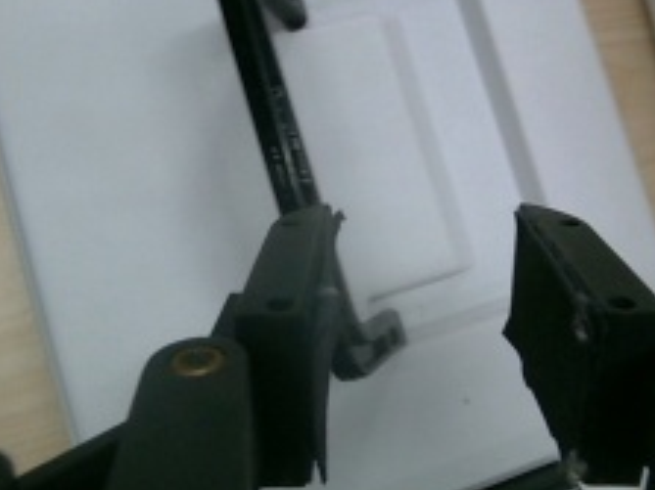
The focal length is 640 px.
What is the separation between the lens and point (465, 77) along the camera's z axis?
0.200m

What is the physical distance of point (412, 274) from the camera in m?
0.192

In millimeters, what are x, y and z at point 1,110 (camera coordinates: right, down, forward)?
(-93, -39, 185)

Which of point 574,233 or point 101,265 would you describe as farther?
point 101,265

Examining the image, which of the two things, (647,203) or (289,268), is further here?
(647,203)

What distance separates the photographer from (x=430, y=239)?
0.193m

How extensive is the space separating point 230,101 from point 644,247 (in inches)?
5.44

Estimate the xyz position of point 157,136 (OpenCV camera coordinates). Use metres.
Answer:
(-0.050, -0.032, 0.189)

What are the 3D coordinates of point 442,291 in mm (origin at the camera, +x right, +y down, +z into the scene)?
(35, 14, 192)

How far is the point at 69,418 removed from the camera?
0.598 ft

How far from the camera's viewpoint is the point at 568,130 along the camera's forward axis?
200 mm

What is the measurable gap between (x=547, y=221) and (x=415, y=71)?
0.113 m

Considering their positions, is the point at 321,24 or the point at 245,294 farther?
the point at 321,24

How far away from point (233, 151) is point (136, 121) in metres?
0.029

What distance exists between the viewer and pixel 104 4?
19.0 cm

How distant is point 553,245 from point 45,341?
0.492 feet

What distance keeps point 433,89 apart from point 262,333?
0.142 m

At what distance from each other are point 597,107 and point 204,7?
0.129 metres

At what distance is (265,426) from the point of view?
7.8cm

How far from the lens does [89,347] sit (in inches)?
7.24

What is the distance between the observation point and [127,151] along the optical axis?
0.616 feet
